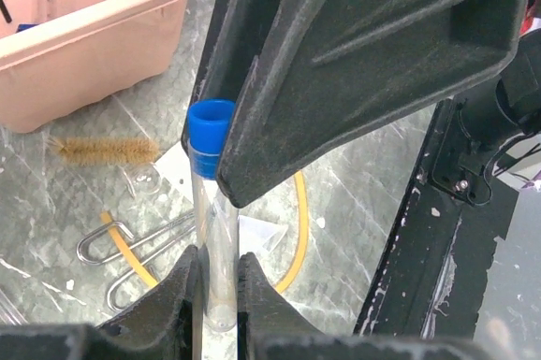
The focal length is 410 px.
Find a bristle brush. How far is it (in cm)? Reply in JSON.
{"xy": [81, 151], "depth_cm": 37.7}
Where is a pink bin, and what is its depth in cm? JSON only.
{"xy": [29, 74], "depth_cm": 27.7}
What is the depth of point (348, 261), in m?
0.408
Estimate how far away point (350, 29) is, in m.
0.085
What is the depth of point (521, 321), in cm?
42.8
